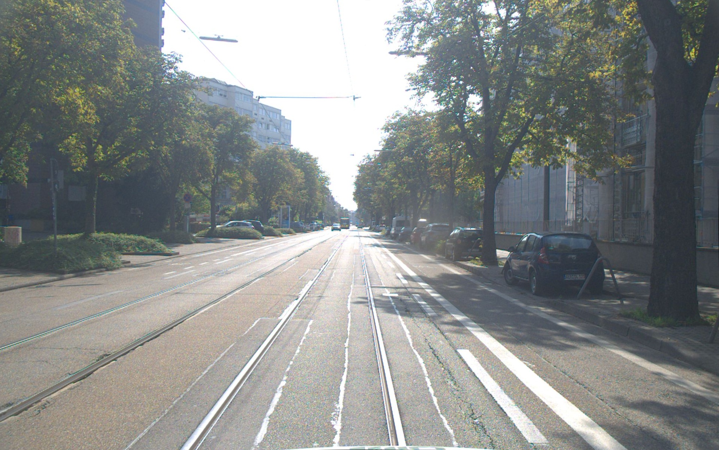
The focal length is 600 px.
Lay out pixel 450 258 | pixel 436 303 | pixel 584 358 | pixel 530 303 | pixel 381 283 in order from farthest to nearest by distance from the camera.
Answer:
pixel 450 258 > pixel 381 283 > pixel 530 303 > pixel 436 303 > pixel 584 358

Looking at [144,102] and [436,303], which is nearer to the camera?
[436,303]

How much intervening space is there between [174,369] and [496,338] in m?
4.44

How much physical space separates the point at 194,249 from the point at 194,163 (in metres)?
5.90

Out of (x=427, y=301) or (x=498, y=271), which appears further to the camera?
(x=498, y=271)

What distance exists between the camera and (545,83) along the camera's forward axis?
76.1 feet

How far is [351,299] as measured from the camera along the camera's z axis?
1288 centimetres

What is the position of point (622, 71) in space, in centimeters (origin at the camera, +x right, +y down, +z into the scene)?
(487, -270, 1145)

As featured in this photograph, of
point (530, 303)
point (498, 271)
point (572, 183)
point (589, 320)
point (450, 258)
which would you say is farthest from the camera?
point (572, 183)

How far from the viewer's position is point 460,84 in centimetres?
2223

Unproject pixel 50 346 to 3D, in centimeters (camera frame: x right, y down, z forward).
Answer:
(-382, 145, 734)

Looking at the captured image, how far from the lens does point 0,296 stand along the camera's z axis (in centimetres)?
1337

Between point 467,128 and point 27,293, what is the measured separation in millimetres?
18943

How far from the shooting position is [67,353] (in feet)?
22.7

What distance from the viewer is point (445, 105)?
2663cm

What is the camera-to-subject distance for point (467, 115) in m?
26.2

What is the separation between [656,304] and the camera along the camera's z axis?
999 centimetres

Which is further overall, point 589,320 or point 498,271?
point 498,271

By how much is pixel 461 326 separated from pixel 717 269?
31.9 feet

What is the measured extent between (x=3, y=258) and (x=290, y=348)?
49.6 feet

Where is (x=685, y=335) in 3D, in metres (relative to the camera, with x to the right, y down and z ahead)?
(4.70, 1.58, 8.86)

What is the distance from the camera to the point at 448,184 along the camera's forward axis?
1399 inches

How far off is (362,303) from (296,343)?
4133 mm
